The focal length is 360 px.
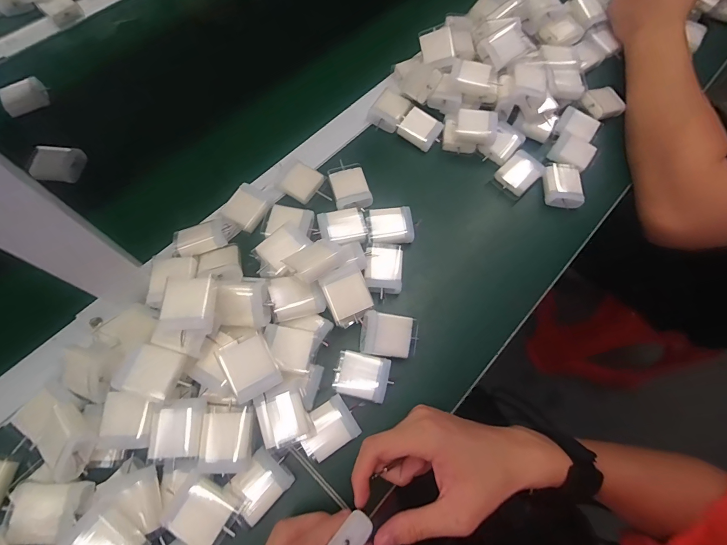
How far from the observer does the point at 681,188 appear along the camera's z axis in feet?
1.275

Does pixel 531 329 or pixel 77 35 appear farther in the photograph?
pixel 531 329

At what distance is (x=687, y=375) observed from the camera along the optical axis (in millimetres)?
1065

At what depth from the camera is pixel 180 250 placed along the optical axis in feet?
1.219

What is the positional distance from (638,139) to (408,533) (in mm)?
505

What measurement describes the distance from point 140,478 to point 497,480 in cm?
29.3

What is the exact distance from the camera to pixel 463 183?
0.468 m

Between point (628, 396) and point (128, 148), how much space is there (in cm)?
140.8

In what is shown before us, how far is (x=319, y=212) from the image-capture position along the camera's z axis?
16.27 inches

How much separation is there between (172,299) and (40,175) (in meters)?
0.279

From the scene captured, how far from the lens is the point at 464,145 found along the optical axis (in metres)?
0.450

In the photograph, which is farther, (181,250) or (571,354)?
(571,354)

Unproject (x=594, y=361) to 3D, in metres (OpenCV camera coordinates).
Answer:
(0.640, 0.248, 1.000)

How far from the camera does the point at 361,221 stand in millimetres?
402

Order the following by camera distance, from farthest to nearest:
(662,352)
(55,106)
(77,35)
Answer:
(662,352), (55,106), (77,35)

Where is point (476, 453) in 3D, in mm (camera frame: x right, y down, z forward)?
(89, 143, 285)

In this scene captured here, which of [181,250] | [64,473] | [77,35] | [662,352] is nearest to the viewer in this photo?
[64,473]

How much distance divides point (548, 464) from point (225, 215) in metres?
0.396

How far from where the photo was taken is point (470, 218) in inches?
18.72

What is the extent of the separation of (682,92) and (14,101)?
0.830 m

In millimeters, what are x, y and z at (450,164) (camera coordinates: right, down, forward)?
(112, -139, 466)

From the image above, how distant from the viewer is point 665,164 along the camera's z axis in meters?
0.406

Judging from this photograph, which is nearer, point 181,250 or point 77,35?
point 181,250
